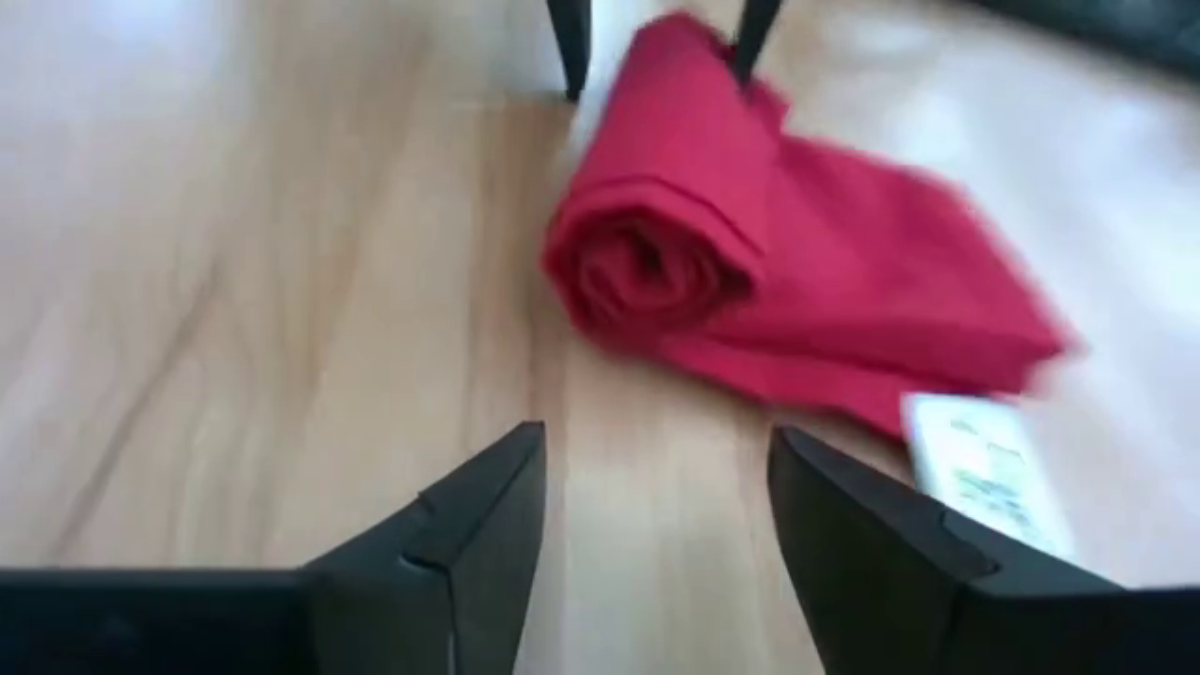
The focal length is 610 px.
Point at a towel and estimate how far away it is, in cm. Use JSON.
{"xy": [739, 212], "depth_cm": 12.8}
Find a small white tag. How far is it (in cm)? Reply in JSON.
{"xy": [977, 467], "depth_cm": 13.8}
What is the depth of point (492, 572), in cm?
7.1
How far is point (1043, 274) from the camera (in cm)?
20.5
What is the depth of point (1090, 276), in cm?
21.1
